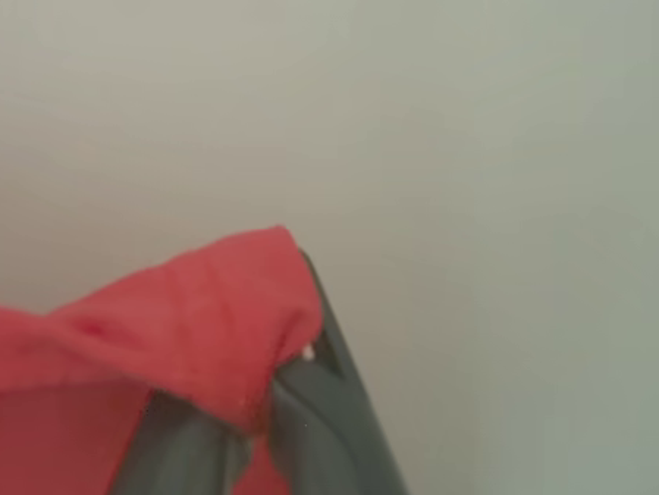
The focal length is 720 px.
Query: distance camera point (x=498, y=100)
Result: about 9.2 in
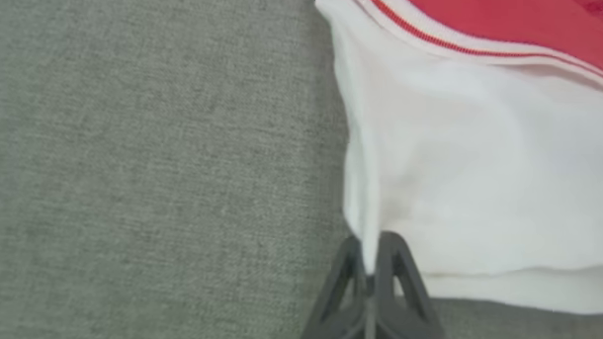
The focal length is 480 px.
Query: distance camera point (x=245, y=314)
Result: about 4.6 in
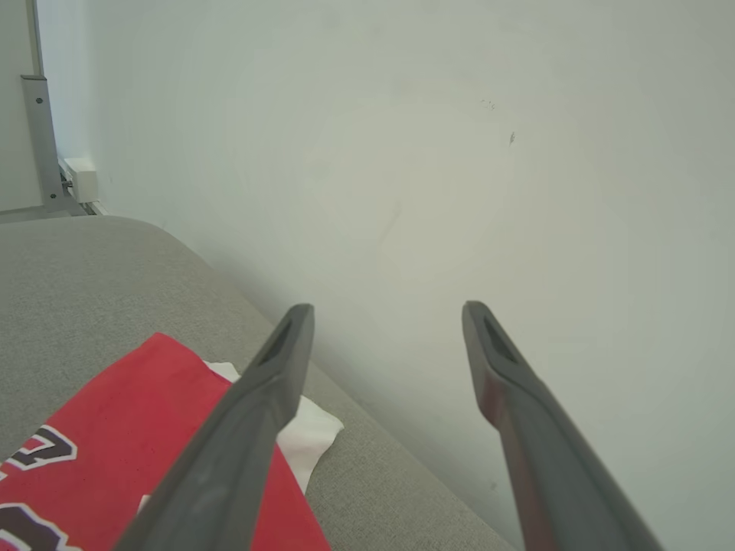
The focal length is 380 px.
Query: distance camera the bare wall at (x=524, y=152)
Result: about 12.3 in
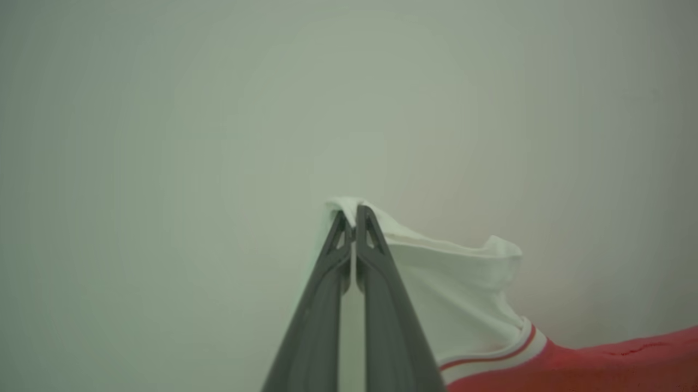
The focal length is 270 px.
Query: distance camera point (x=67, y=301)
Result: about 8.8 in
